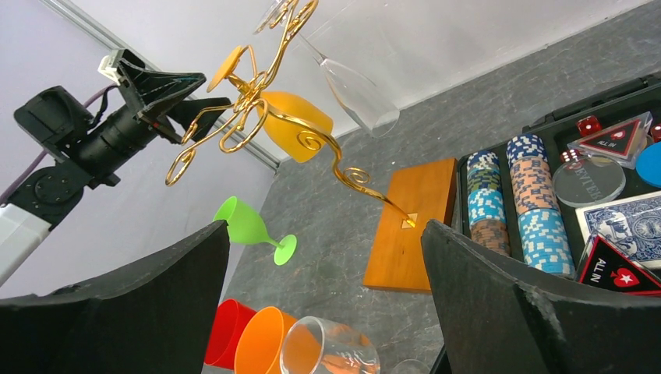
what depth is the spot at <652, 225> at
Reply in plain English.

The depth is 0.270 m.

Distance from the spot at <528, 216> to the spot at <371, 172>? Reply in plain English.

~0.375 m

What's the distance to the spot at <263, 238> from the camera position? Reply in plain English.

I'd estimate 0.711 m.

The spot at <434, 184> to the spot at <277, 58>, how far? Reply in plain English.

Around 0.301 m, point to point.

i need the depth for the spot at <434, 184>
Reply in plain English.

Around 0.519 m.

